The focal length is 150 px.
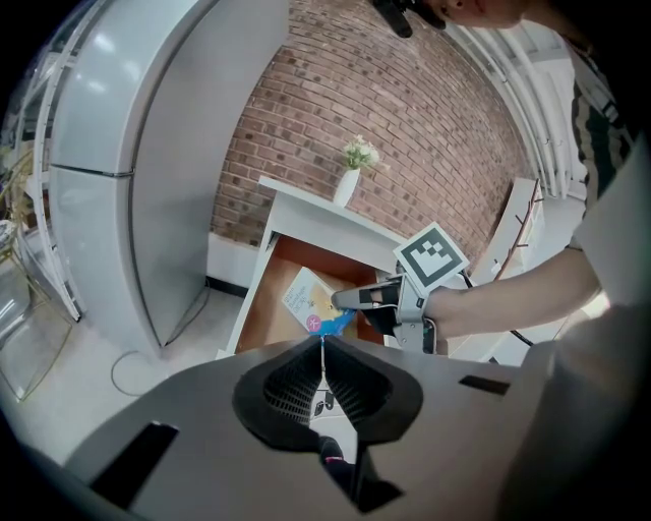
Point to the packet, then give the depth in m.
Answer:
(308, 298), 0.270 m

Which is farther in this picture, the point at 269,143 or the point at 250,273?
the point at 250,273

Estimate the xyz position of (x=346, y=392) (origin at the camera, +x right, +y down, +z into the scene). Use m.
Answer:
(0.014, 0.085, 0.080)

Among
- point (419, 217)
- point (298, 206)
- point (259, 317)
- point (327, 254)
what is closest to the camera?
point (298, 206)

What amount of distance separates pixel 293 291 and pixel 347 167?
1.965 feet

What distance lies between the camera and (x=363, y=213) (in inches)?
31.87

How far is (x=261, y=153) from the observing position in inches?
23.71

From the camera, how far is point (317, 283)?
0.27 m

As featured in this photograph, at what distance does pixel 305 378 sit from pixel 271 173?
0.80m

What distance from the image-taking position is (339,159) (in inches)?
26.26

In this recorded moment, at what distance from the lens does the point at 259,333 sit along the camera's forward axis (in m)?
0.28

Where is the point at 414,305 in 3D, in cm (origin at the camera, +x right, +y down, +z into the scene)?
(10.5, 5.3, 15.9)

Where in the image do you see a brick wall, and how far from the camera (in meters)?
(407, 132), 0.627 meters

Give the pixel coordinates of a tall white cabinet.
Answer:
[131, 154]

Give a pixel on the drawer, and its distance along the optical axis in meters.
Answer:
(274, 296), 0.343 meters

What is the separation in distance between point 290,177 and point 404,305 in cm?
73.3

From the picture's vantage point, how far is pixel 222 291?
2.768 ft

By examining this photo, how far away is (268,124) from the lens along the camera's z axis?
54.4 cm

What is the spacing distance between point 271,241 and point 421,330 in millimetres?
302

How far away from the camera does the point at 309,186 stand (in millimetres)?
711

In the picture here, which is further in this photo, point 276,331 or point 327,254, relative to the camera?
point 327,254
